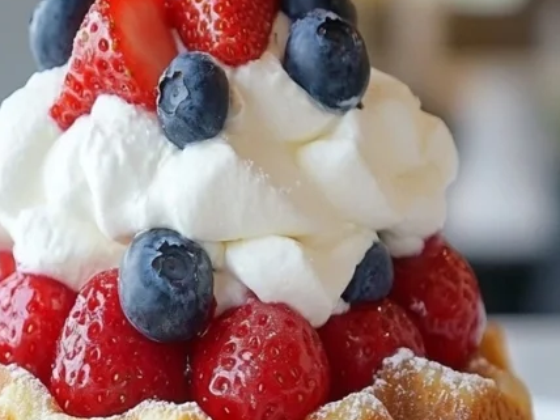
Q1. Find the true width of the blueberry at pixel 166,285. Give it in centimeters.
A1. 1.5cm.

Q2. Say the depth of the strawberry at pixel 119,47. Give it in centimeters.
A2. 38.6cm.

